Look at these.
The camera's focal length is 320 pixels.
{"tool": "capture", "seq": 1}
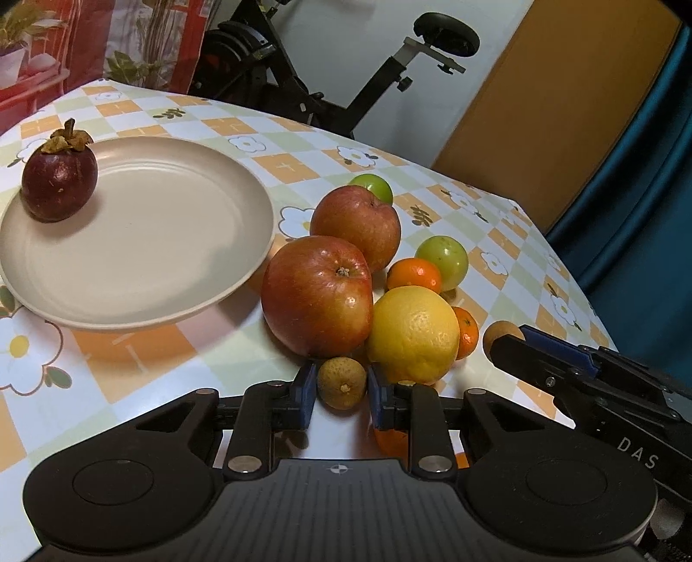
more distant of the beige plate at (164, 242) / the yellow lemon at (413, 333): the beige plate
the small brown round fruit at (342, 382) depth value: 5.7in
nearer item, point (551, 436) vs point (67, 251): point (551, 436)
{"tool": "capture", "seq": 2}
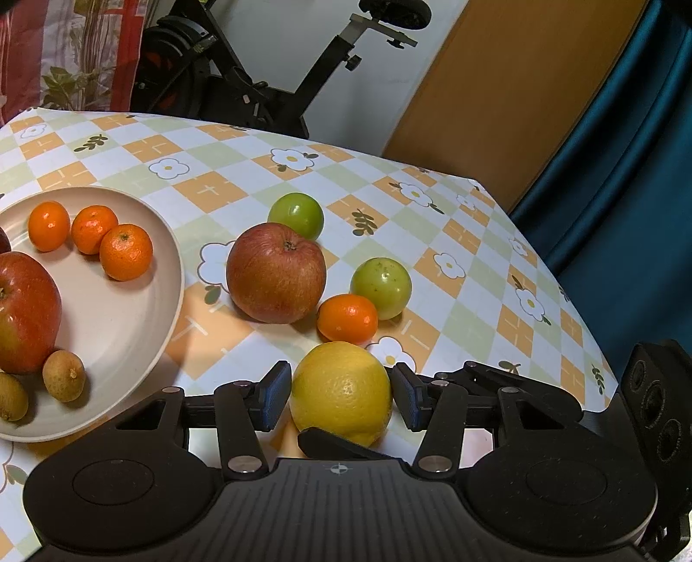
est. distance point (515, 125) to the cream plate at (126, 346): 27.6in
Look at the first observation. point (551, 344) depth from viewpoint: 6.2in
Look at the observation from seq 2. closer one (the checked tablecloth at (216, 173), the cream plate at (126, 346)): the cream plate
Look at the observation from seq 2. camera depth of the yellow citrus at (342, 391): 5.5in
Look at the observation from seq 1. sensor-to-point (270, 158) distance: 12.6in
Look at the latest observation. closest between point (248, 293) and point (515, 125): point (248, 293)
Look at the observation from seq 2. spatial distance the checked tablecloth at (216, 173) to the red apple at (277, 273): 7.4in
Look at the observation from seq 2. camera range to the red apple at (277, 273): 7.2in
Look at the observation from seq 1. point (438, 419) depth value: 3.1in
